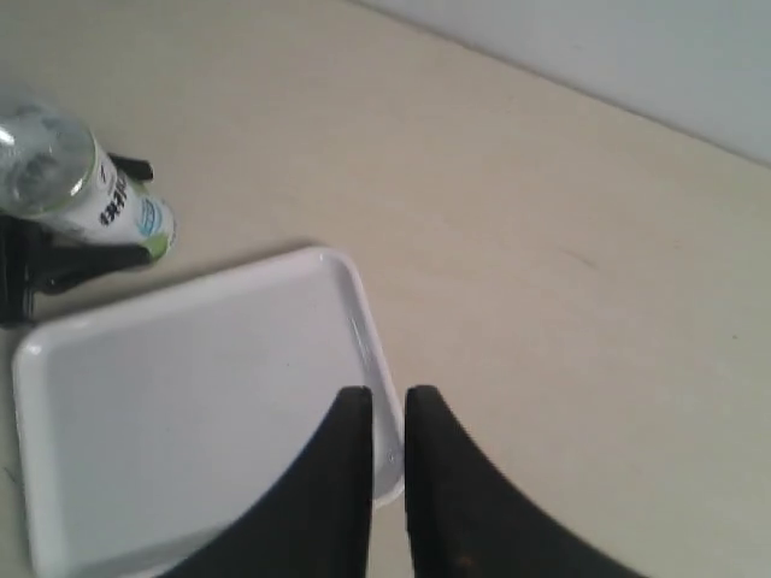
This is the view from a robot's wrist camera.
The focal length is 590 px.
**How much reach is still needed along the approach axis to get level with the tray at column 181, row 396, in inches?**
approx. 10.7 in

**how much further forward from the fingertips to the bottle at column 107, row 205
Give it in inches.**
approx. 9.9 in

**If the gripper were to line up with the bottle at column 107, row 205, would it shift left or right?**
left

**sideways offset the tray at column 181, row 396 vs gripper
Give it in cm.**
left by 14.5 cm

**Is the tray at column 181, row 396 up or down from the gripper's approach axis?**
down

